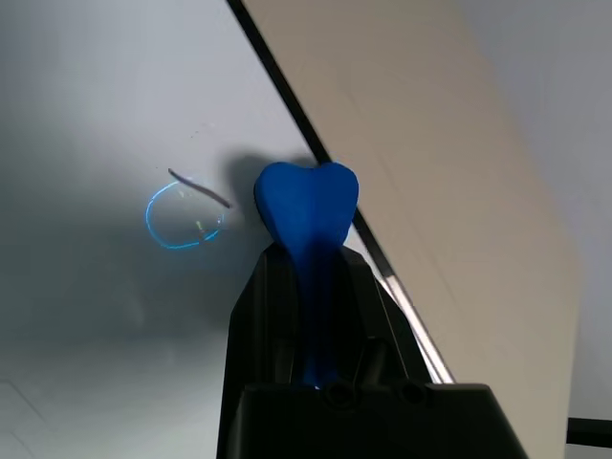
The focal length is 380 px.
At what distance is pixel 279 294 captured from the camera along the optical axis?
0.308ft

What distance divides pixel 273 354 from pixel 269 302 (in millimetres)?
15

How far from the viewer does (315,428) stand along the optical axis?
57mm

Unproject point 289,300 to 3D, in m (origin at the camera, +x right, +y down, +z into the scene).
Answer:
(-0.003, 0.017, 0.092)

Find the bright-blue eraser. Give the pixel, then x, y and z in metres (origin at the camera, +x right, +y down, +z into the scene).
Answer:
(306, 205), at (0.002, -0.008, 0.127)

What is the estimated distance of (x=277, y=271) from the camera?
103 mm

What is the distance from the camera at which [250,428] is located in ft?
0.185

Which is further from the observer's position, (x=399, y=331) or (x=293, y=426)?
(x=399, y=331)

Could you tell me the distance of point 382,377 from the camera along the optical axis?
0.086 m

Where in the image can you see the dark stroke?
[201, 188]

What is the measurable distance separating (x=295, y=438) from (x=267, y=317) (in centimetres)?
3.3

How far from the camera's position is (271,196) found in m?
0.125

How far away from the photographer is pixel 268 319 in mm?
85

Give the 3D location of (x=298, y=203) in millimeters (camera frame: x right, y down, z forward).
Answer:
(-1, -9, 127)

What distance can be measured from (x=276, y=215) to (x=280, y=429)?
76 millimetres

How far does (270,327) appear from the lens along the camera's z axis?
8.3 cm
